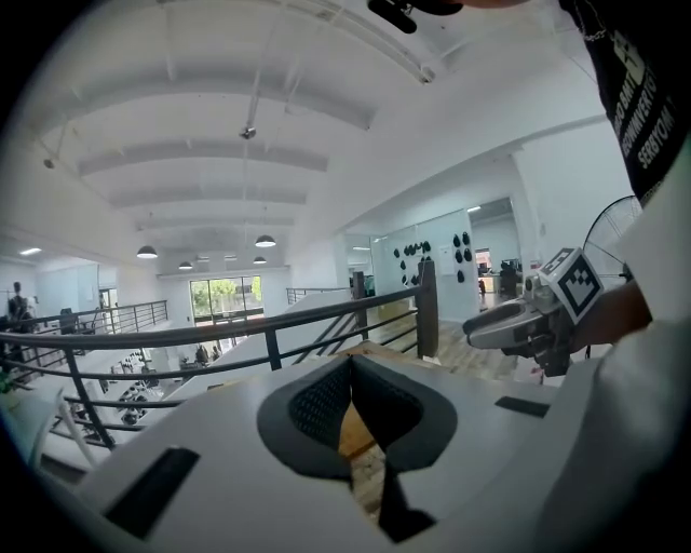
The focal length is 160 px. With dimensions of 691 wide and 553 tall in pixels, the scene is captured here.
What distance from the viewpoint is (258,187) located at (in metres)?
3.656

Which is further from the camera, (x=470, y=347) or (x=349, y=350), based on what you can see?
(x=470, y=347)

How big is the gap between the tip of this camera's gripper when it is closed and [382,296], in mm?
1280

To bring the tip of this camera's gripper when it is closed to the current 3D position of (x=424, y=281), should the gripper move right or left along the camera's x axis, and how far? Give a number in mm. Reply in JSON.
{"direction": "right", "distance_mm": 872}

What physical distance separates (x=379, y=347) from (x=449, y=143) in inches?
79.85

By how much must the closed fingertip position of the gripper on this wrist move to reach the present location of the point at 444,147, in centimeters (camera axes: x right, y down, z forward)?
(102.0, -140.5, 119.7)

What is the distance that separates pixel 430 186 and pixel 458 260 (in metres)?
1.969

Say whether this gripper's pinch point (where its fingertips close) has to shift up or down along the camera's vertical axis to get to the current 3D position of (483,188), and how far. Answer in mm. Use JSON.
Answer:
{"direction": "up", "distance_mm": 1319}

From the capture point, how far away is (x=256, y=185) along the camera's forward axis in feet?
11.602

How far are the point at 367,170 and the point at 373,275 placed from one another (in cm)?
293.1

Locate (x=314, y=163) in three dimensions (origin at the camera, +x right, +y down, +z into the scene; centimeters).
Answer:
(-70.7, -246.3, 315.2)

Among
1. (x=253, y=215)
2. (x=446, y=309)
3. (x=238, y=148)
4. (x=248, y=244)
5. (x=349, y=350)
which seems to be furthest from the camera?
(x=248, y=244)

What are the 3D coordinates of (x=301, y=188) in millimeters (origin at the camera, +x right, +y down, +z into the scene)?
(-1255, -2421, 4149)

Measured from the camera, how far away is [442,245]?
3.325m

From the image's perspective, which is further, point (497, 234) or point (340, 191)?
point (497, 234)

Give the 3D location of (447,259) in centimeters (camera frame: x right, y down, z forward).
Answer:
(221.0, -33.9, 324.4)

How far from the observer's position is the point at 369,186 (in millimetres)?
2362

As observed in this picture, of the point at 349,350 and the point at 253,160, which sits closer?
the point at 349,350

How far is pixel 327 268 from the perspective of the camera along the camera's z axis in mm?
4093

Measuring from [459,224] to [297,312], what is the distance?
355.8 cm

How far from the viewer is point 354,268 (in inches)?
183.23

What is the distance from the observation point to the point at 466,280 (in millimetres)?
2924

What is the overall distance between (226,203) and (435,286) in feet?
17.271

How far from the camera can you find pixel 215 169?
8.284 feet

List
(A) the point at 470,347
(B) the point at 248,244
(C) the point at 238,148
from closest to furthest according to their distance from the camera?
(A) the point at 470,347
(C) the point at 238,148
(B) the point at 248,244

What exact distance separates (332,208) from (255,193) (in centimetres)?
231.4

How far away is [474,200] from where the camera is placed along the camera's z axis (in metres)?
2.310
